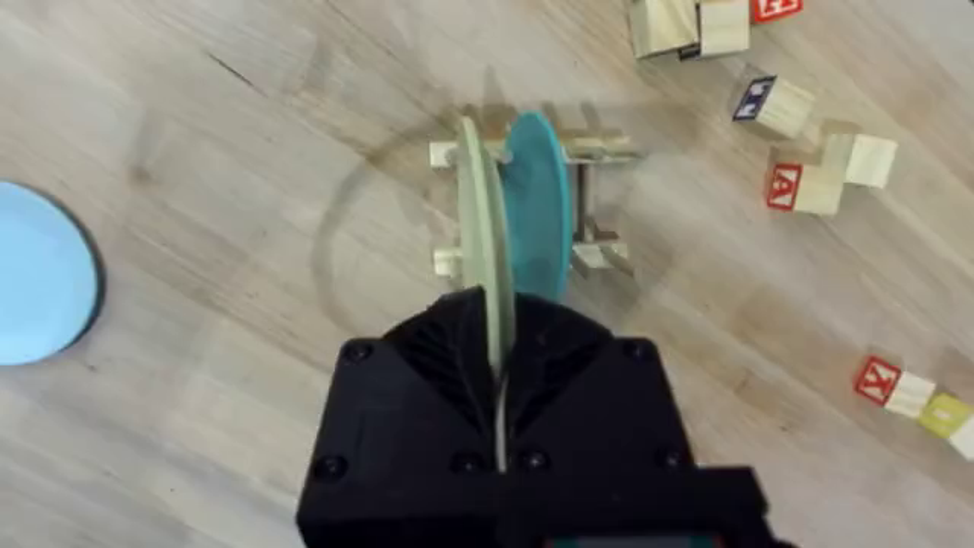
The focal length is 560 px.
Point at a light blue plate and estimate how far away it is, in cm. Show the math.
Position in the image: (49, 264)
Endpoints: (50, 201), (50, 355)
Span in pixels = 355 - 201 = 154 px
Real span ≈ 9.6 cm
Depth = focal length × real span / span in pixels = 560 × 9.6 / 154 = 34.9 cm
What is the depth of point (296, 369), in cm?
37.5
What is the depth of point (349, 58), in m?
0.336
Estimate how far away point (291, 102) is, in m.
0.338
